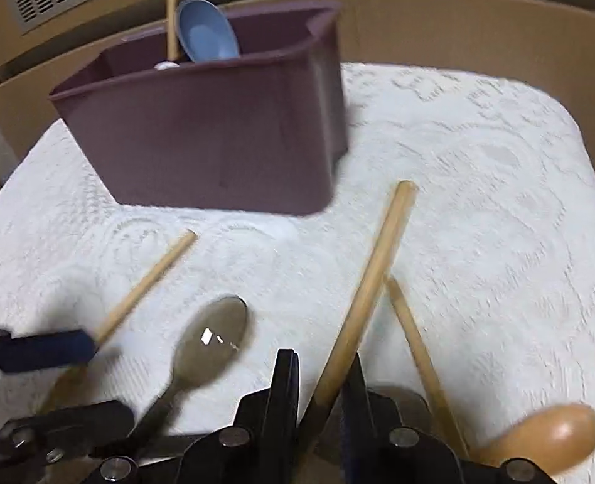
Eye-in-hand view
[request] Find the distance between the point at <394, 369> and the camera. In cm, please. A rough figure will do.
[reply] around 16 centimeters
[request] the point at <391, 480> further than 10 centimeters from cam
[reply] no
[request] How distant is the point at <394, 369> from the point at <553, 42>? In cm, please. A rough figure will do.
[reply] around 30 centimeters
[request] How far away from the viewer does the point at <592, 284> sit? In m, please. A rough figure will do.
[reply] around 0.16 meters
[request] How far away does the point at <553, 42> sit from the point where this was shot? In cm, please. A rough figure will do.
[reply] around 24 centimeters
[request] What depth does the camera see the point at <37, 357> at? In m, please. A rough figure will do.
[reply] around 0.15 meters
